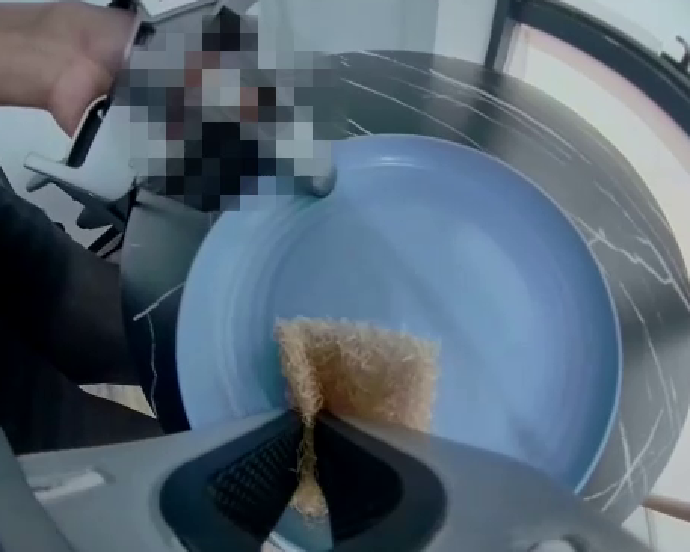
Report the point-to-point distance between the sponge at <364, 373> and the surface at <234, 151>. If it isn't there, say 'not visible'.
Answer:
about 13.7 cm
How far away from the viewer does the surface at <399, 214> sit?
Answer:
about 16.3 cm
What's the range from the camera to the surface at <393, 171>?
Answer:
about 17.2 cm
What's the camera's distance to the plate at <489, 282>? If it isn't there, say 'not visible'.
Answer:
about 14.0 cm
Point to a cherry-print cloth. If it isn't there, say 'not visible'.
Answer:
not visible
